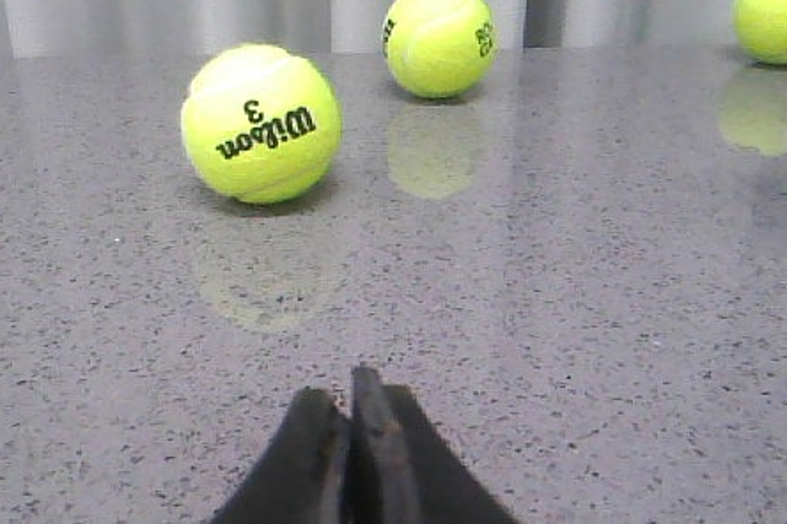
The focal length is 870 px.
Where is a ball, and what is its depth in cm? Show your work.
Location: (259, 123)
Opposite edges: (181, 124), (341, 124)
Size in the image = 341 - 181 = 160 px
True size ≈ 6.7 cm
Depth = focal length × true size / size in the image = 870 × 6.7 / 160 = 36.4 cm
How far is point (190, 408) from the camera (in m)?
0.25
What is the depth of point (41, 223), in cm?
36.8
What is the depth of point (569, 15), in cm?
65.7
